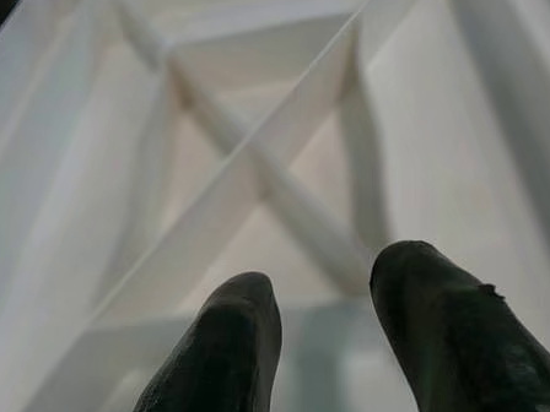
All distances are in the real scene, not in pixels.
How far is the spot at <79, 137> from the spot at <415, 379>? Close to 0.199 m.
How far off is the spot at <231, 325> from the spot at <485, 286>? About 0.040 m, straight-line.
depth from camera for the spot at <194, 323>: About 0.081 m from the camera.
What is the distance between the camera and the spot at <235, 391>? Depth: 0.064 m.
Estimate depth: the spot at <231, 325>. 0.074 m or so.
